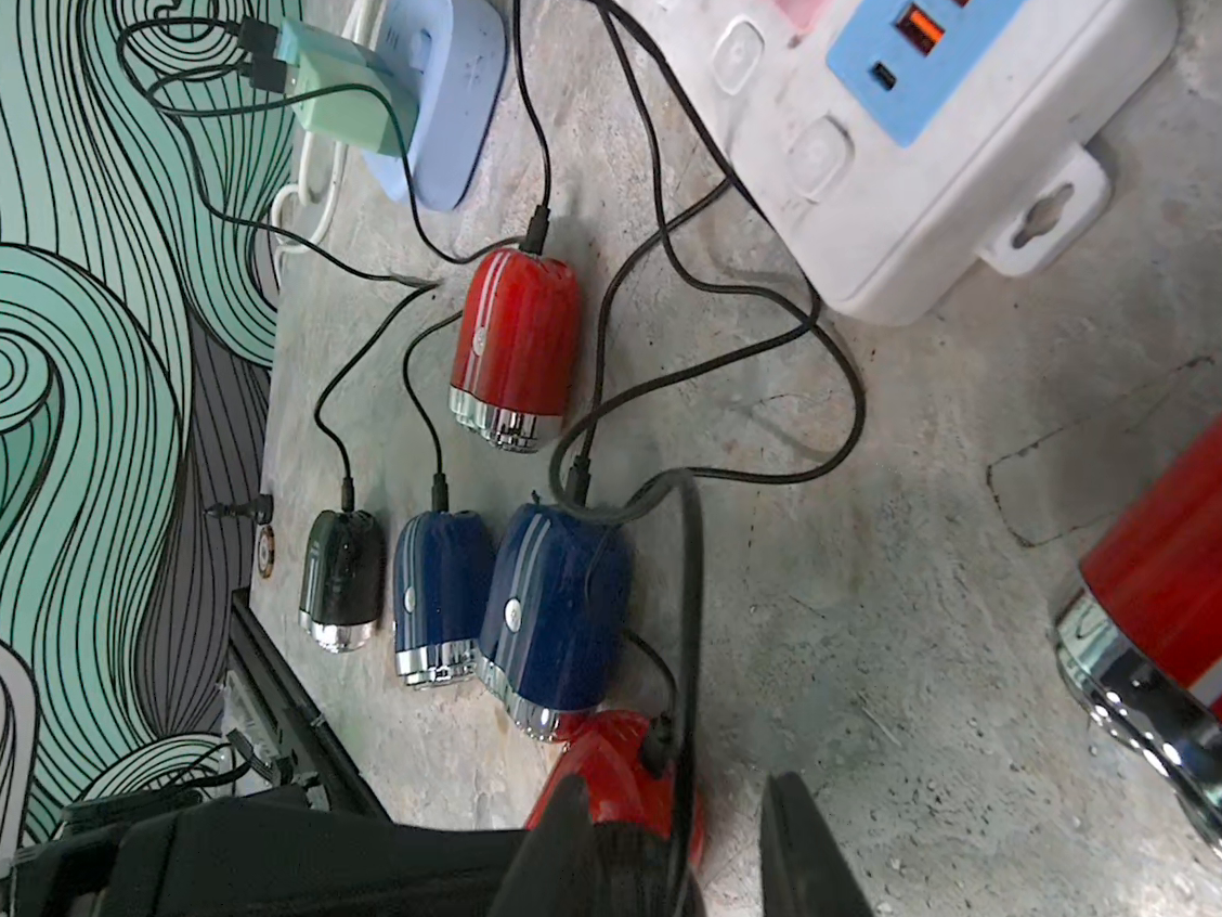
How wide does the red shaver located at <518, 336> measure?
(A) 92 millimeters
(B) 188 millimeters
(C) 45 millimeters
C

